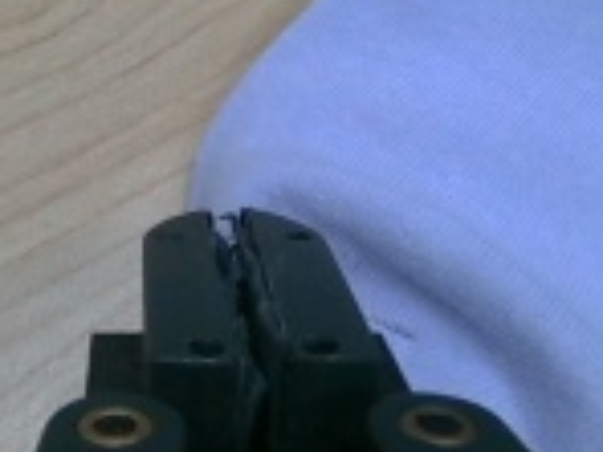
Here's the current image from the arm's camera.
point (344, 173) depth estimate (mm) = 105
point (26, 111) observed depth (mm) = 124
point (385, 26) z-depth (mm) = 124
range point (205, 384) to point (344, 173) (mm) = 38
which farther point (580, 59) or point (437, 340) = point (580, 59)
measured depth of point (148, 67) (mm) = 133
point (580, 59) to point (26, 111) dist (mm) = 76
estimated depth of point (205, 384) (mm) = 74
